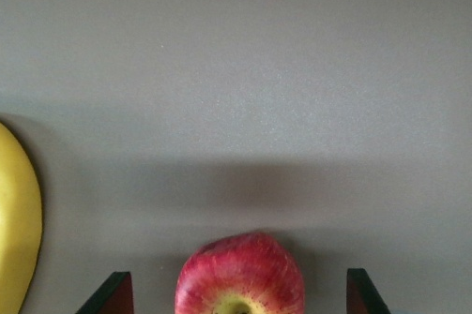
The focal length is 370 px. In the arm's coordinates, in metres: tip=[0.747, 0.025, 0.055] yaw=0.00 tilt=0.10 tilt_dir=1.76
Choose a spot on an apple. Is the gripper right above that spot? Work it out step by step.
Apple: at (239, 286)
Where the gripper would land: (243, 272)
Gap right in the image ~ -0.002 m
Gap up in the image ~ -0.006 m
Image right, in the arm's axes = (cos(yaw), sin(yaw)) = (cos(0.00), sin(0.00)) = (1.000, 0.000)
Image up, in the arm's axes = (-sin(yaw), cos(yaw)) = (0.000, 1.000)
Move = gap right * image right + gap up * image up = -0.002 * (1.000, 0.000) + (-0.006) * (0.000, 1.000) = (-0.002, -0.006) m
Target = tip + move = (0.747, 0.025) + (-0.002, -0.006) = (0.745, 0.019) m
Length of the move = sqrt((-0.002)**2 + (-0.006)**2) = 0.006 m
Lined up (within 0.02 m)? 0.006 < 0.02, so yes
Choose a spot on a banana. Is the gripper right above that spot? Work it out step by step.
Banana: at (2, 212)
Where the gripper would land: (243, 272)
Gap right in the image ~ -0.135 m
Gap up in the image ~ 0.025 m
Image right, in the arm's axes = (cos(yaw), sin(yaw)) = (cos(0.00), sin(0.00)) = (1.000, 0.000)
Image up, in the arm's axes = (-sin(yaw), cos(yaw)) = (0.000, 1.000)
Move = gap right * image right + gap up * image up = -0.135 * (1.000, 0.000) + 0.025 * (0.000, 1.000) = (-0.135, 0.025) m
Target = tip + move = (0.747, 0.025) + (-0.135, 0.025) = (0.612, 0.050) m
Length of the move = sqrt((-0.135)**2 + 0.025**2) = 0.137 m
Lined up (within 0.02 m)? 0.137 >= 0.02, so no
